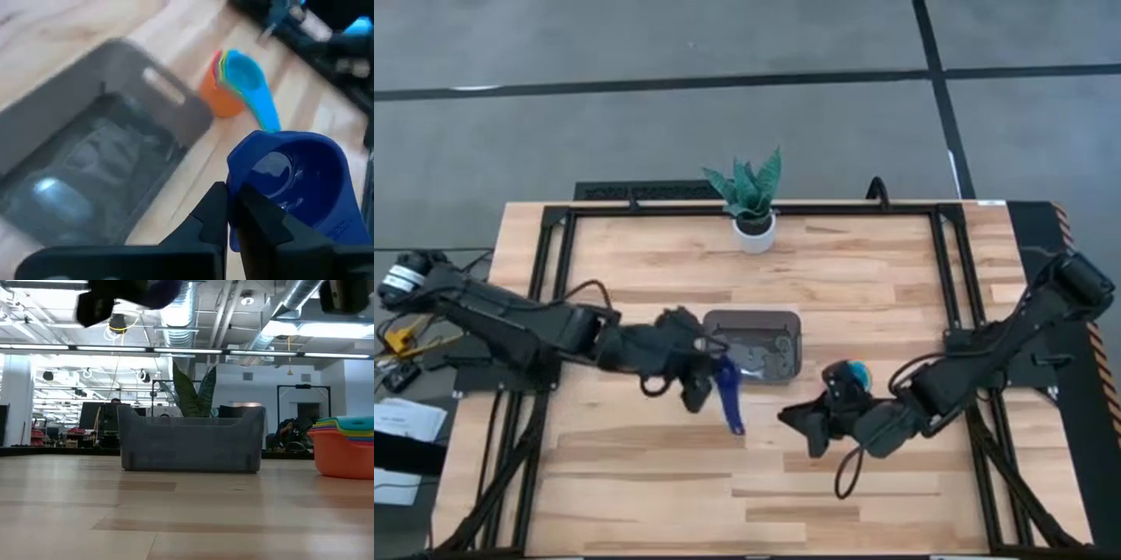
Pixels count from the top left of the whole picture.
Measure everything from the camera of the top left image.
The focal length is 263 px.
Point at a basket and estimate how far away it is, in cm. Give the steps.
Location: (66, 178)
Endpoints: (13, 225), (141, 52)
Size in the image = sqrt((141 - 13)**2 + (225 - 52)**2) = 215 px
Real size ~ 21.0 cm
Distance from the camera = focal length * real size / size in the image = 263 * 21.0 / 215 = 25.7 cm
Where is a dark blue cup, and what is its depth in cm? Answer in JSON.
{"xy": [301, 188], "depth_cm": 12.4}
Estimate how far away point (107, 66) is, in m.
0.290
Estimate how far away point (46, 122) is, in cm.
25.6
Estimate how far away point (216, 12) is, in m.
0.502
